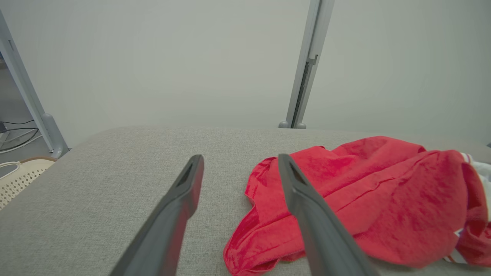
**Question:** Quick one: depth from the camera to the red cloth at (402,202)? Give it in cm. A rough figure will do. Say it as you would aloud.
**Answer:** Twenty centimetres

